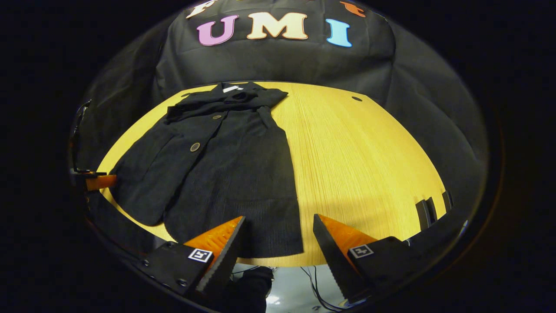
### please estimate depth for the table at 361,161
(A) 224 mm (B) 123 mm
(A) 224 mm

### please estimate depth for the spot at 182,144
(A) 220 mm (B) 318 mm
(A) 220 mm

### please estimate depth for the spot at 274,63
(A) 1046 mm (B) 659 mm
(B) 659 mm

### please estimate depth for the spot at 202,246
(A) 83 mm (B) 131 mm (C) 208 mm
(A) 83 mm

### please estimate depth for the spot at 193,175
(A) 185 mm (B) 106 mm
(A) 185 mm

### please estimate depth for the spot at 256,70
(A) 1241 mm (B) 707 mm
(B) 707 mm

